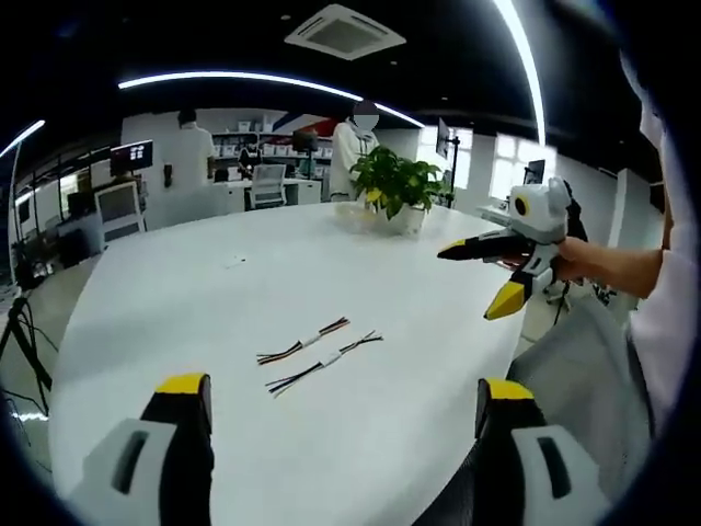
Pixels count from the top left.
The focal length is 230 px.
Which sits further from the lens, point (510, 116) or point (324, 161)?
Point (324, 161)
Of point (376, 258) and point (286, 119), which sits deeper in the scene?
Point (286, 119)
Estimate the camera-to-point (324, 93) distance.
13 feet
